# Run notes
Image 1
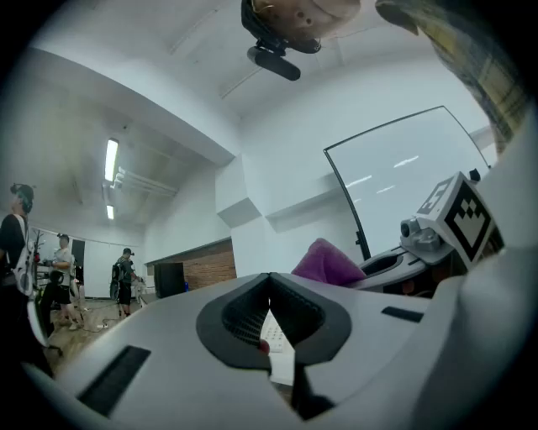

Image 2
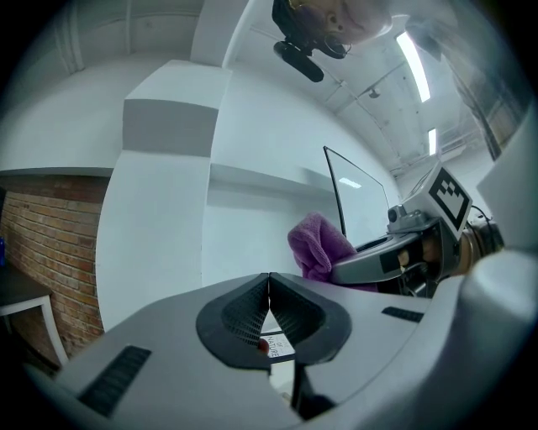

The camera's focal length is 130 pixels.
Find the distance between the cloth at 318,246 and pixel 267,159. about 0.655 metres
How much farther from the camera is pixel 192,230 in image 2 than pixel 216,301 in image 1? 0.335 metres
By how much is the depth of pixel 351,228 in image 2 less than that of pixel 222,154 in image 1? 0.522 metres
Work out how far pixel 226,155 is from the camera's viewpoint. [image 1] about 1.202 metres
